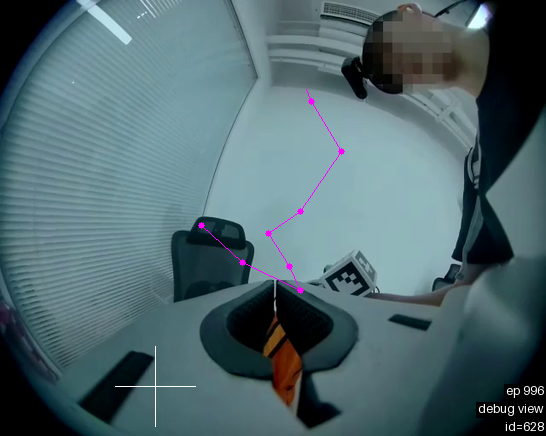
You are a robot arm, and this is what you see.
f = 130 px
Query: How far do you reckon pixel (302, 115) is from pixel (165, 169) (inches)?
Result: About 47.9 inches.
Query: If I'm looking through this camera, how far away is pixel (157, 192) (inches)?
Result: 20.1 inches from the camera.
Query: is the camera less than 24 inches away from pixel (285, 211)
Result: no
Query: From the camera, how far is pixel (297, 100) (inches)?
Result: Around 41.6 inches.
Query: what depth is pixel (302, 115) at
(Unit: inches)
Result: That's 40.5 inches.
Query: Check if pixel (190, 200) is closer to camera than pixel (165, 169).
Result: no
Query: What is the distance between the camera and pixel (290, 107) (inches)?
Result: Estimated at 40.8 inches.
